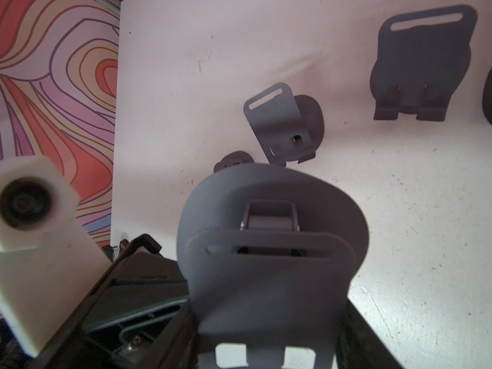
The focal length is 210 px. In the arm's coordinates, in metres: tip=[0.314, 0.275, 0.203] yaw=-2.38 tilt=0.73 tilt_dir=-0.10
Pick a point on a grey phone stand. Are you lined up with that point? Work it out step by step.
Grey phone stand: at (272, 273)
Going straight down, the gripper lands at: (270, 304)
Gap right in the picture ≈ 0.012 m
Gap up in the picture ≈ 0.019 m
Picture right, in the arm's axes = (cos(yaw), sin(yaw)) = (cos(-2.38), sin(-2.38)) = (-0.724, -0.690)
Picture up, in the arm's axes = (-sin(yaw), cos(yaw)) = (0.690, -0.724)
Move = gap right × picture right + gap up × picture up = 0.012 × (-0.724, -0.690) + 0.019 × (0.690, -0.724) = (0.004, -0.022) m
Goal = tip + move = (0.314, 0.275) + (0.004, -0.022) = (0.318, 0.253) m
Distance to move = √(0.004² + (-0.022)²) = 0.022 m
Lined up (within 0.02 m)? 0.022 ≥ 0.02, so no
